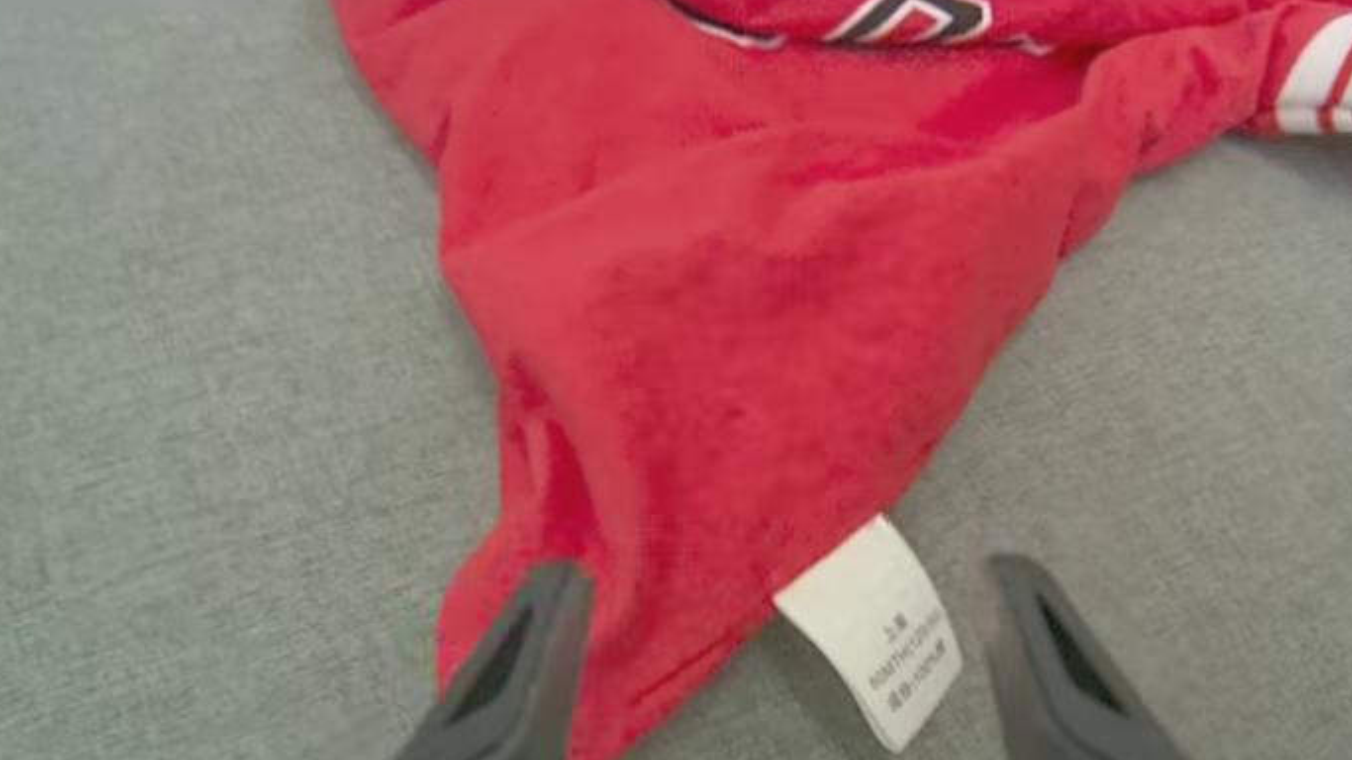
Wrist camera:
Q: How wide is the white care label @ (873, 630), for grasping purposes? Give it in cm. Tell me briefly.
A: Probably around 3.1cm.
